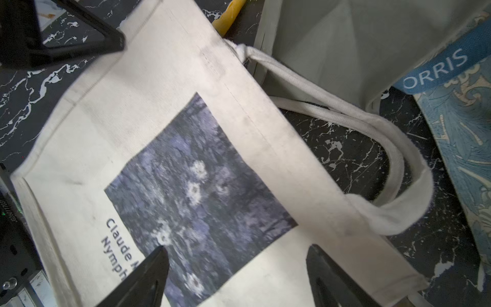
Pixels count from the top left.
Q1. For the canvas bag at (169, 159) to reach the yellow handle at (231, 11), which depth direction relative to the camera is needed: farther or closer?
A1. farther

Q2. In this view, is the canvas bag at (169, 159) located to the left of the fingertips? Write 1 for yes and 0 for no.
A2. 1

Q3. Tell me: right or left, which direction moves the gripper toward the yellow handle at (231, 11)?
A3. left

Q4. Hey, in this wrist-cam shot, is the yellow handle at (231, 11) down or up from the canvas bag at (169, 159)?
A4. up

